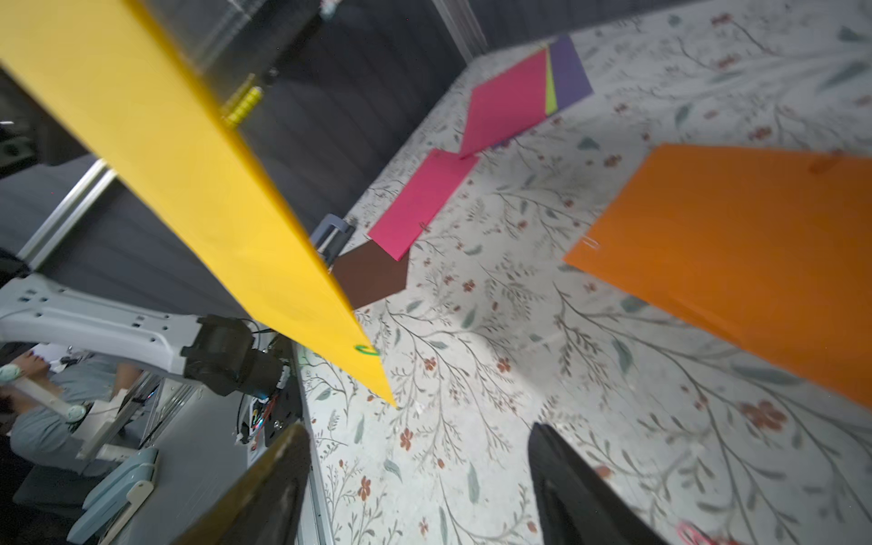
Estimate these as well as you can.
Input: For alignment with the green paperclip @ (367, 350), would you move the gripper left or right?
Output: left
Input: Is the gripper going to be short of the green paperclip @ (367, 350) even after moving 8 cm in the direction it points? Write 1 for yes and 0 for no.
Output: 0
